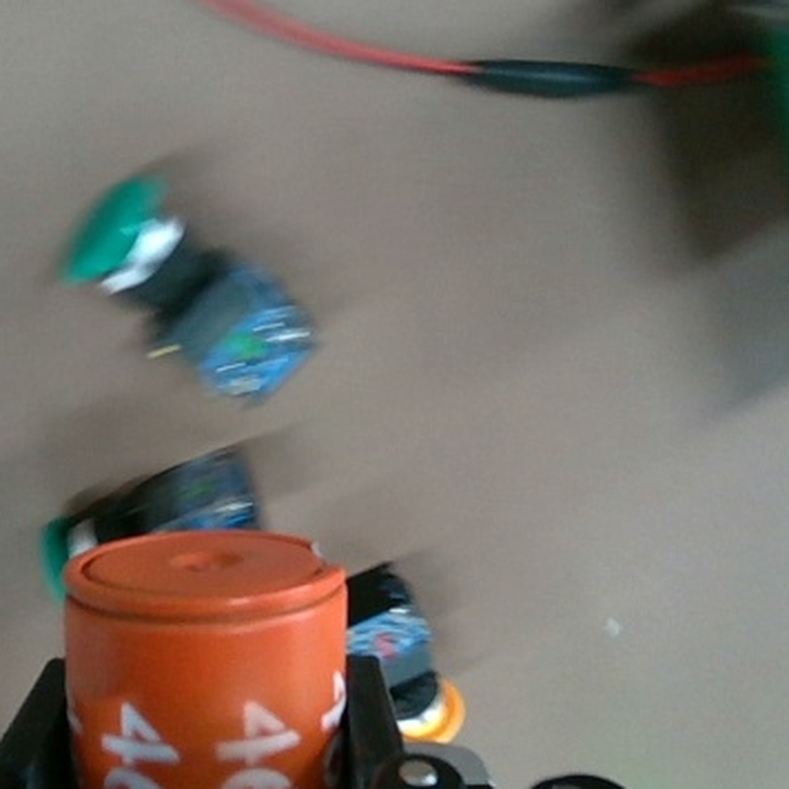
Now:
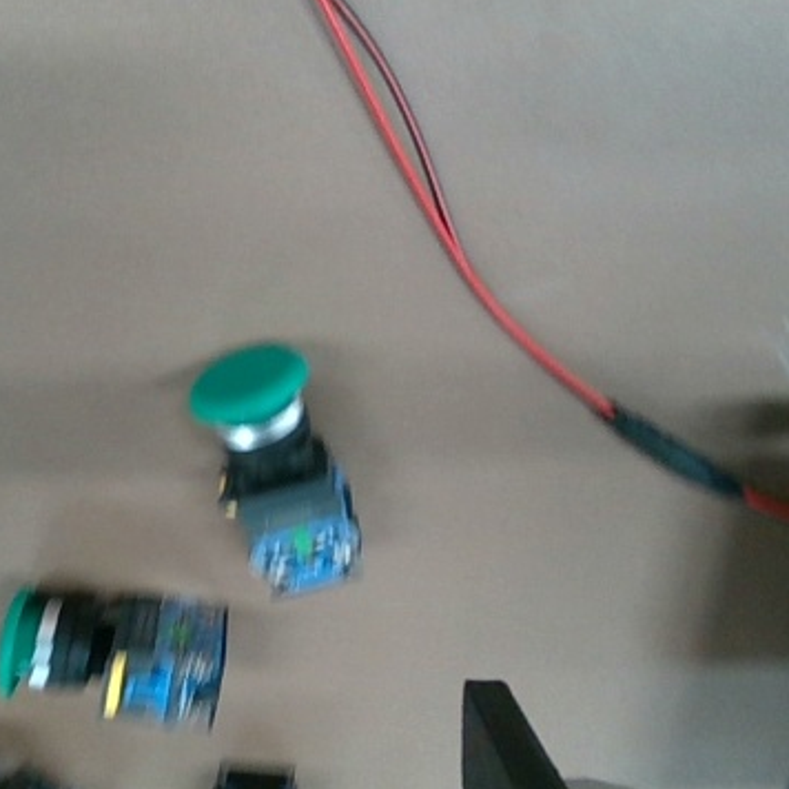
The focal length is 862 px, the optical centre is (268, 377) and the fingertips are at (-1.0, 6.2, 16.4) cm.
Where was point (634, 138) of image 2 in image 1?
out of view
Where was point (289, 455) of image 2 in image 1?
[182, 272]
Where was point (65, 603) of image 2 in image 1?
[94, 517]
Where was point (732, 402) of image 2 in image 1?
out of view
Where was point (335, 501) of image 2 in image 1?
[249, 292]
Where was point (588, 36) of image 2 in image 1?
out of view
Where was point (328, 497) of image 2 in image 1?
[240, 291]
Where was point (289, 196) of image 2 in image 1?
[45, 41]
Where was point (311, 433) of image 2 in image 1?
[198, 244]
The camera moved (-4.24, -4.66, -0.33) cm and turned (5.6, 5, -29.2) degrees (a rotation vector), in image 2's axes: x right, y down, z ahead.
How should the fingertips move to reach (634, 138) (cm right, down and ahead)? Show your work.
Same point in image 1: out of view, so can't triangulate
Estimated depth ~ 25.6 cm
Right of the camera ~ 11.0 cm
Down from the camera ~ -7.2 cm
From the fingertips = (right, down, depth) - fingertips = (11.0, -7.2, 25.6) - (-1.0, 6.2, 16.4) = (12.0, -13.4, 9.2) cm
Between the fingers? no
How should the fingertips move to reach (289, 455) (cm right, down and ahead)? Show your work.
Same point in image 1: (182, 272)
Lens distortion: small
With the camera's turn undone = (182, 272) rotated by (-5.6, -5, 29.2) degrees = (151, 305)
Shift in y = 305 - 455 = -150 px
Pixels from centre = 305 - 377 = -72 px
Depth = (focal length * move down - pixels from centre * move ahead) / shift = (862 * (-4.66) - (-72) * (-0.33)) / (-150) = (-4016.92 - 23.76) / (-150) = -4040.68 / (-150) = 26.9 cm
Right of the camera = (x - centre x) * depth / focal length = (289 - 268) * 26.9 / 862 = 0.7 cm
Down from the camera = (y - centre y) * depth / focal length = (455 - 377) * 26.9 / 862 = 2.4 cm
From the fingertips = (right, down, depth) - fingertips = (0.7, 2.4, 26.9) - (-1.0, 6.2, 16.4) = (1.7, -3.8, 10.5) cm
Between the fingers? no
